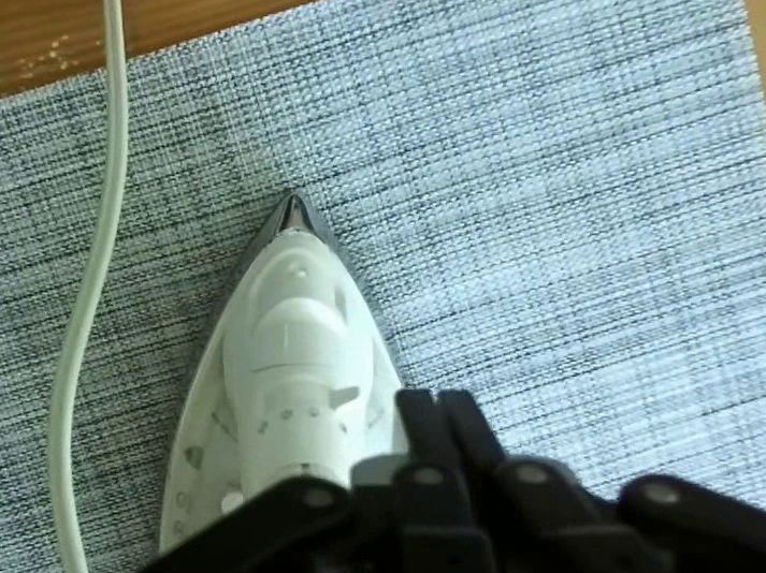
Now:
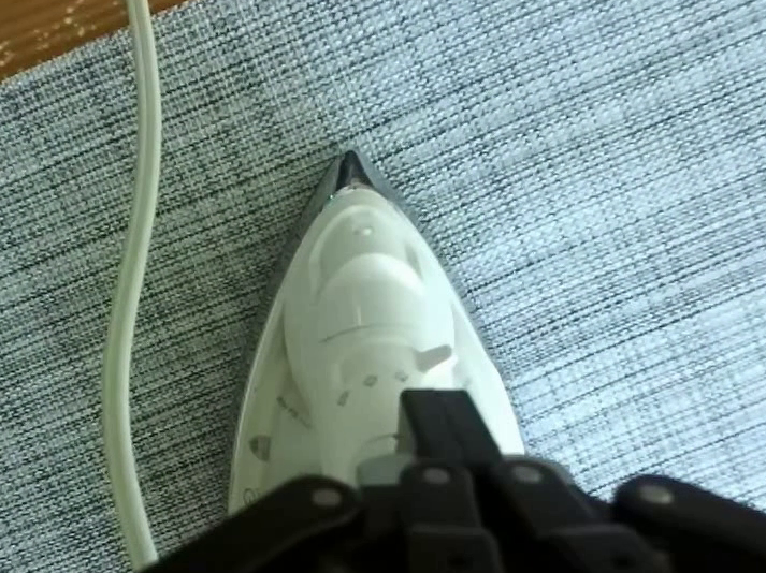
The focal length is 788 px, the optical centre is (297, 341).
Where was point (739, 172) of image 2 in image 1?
[642, 249]
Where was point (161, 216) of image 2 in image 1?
[124, 240]
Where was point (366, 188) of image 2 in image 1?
[307, 232]
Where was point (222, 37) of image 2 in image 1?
[193, 84]
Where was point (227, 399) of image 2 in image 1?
[170, 411]
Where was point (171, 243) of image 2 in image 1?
[131, 265]
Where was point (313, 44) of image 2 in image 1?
[275, 99]
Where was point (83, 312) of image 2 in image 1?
[45, 321]
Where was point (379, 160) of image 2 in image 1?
[327, 208]
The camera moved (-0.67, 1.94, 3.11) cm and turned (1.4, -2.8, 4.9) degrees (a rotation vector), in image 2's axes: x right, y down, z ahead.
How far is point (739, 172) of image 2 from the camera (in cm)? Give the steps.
In image 1: (642, 249)
Lens distortion: small
With the camera's turn undone = (642, 249) rotated by (-1.4, 2.8, -4.9) degrees = (679, 235)
Disparity in y = 235 − 172 = 63 px
Pixels from centre = 235 − 341 = -106 px
Depth = (focal length × move down − pixels from centre × move ahead) / disparity = (788 × 1.94 − (-106) × 3.11) / 63 = (1528.72 − (-329.66)) / 63 = 1858.38 / 63 = 29.5 cm
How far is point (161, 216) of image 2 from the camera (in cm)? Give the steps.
In image 1: (124, 240)
Lens distortion: small
With the camera's turn undone = (124, 240) rotated by (-1.4, 2.8, -4.9) degrees = (157, 274)
Disparity in y = 274 − 216 = 58 px
Pixels from centre = 274 − 341 = -67 px
Depth = (focal length × move down − pixels from centre × move ahead) / disparity = (788 × 1.94 − (-67) × 3.11) / 58 = (1528.72 − (-208.37)) / 58 = 1737.09 / 58 = 29.9 cm
